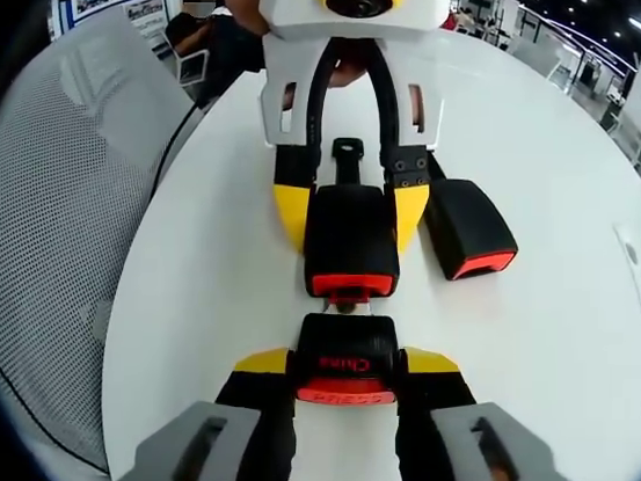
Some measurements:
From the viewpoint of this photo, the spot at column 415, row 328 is 13 centimeters away.
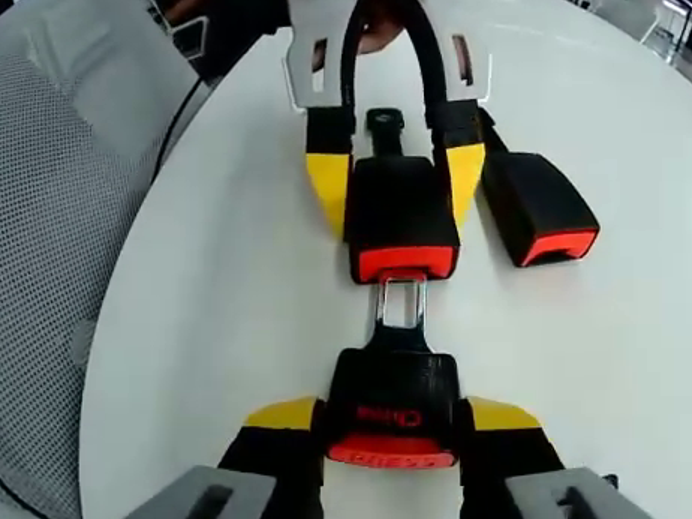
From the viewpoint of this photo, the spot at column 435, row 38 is 11 centimeters away.
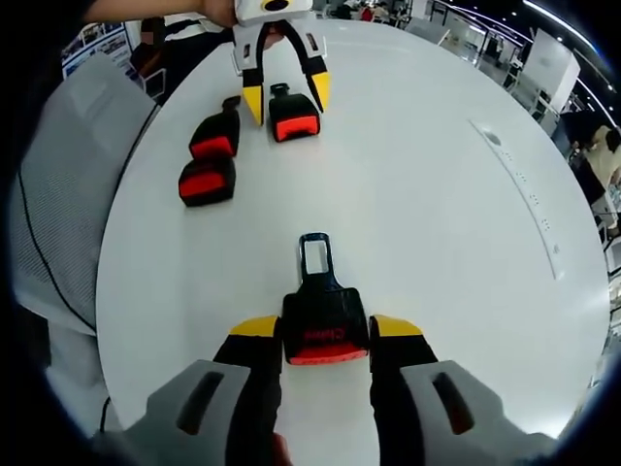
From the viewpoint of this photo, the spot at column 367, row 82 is 28 centimeters away.
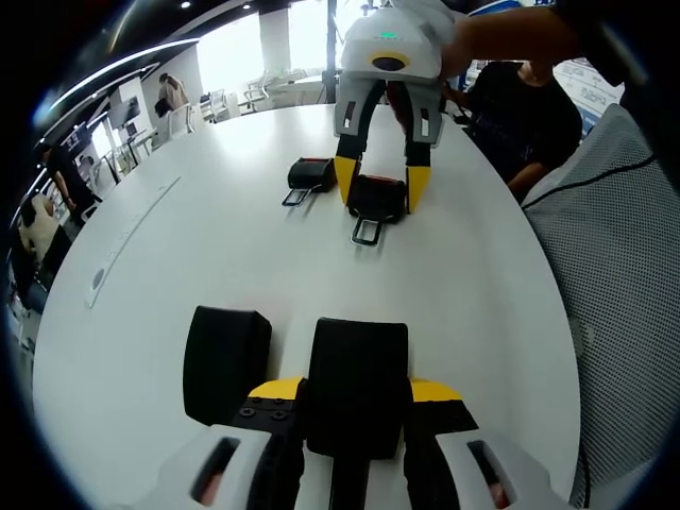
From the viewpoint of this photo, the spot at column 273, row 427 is 6 centimeters away.
